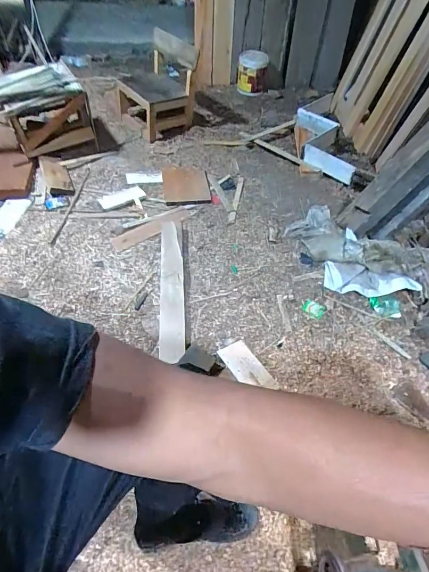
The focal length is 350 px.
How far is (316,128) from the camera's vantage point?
2093 millimetres

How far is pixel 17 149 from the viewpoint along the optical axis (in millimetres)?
1702

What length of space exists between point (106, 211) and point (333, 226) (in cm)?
96.7

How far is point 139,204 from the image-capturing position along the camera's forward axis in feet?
5.12

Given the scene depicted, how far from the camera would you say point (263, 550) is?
760 mm

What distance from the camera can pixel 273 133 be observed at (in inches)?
84.35

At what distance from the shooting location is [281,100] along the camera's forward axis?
8.207 feet

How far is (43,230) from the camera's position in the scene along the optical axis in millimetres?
1397

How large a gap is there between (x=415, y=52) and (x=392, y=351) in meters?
1.34

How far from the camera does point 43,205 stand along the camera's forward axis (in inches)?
59.28

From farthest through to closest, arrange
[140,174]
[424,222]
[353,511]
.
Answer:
[140,174]
[424,222]
[353,511]

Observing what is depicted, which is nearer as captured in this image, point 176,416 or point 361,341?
point 176,416

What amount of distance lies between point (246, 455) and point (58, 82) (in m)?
1.80

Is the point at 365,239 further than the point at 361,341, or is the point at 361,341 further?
the point at 365,239

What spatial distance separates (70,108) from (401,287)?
1.75 m

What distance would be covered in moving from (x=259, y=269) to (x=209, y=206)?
0.40 metres

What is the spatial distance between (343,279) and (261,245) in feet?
1.11

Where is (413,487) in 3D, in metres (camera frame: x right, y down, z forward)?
(0.110, 0.111, 0.196)

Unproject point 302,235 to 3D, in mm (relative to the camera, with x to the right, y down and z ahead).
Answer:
(356, -205, 1438)

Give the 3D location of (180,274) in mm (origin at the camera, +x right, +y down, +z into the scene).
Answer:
(-120, -41, 1257)

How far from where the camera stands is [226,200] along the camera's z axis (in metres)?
1.57

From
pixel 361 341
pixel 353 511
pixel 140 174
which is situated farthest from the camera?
pixel 140 174

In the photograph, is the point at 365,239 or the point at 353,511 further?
the point at 365,239
